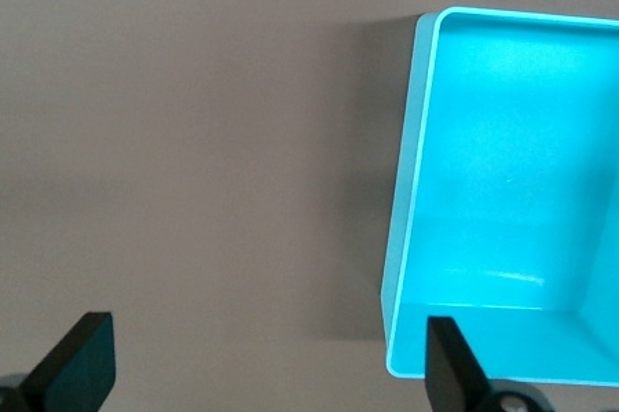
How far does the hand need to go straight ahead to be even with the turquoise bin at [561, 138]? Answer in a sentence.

In the gripper's forward direction, the gap from the tips to the turquoise bin at [561, 138] measures 14.0 inches.

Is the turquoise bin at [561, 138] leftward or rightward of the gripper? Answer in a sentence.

Compared with the jaws, the turquoise bin at [561, 138] is off to the right.

